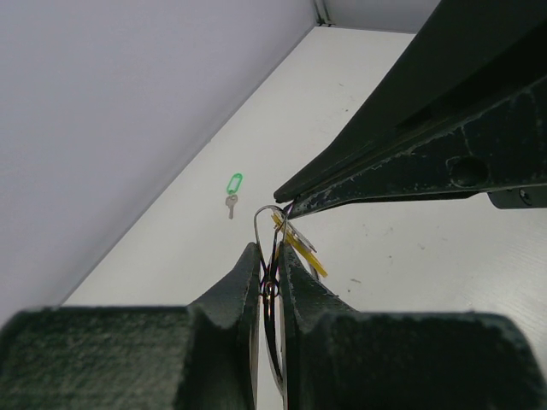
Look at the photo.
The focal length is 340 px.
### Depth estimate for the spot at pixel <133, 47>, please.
60.8 cm

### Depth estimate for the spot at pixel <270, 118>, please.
71.8 cm

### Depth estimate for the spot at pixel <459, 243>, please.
42.7 cm

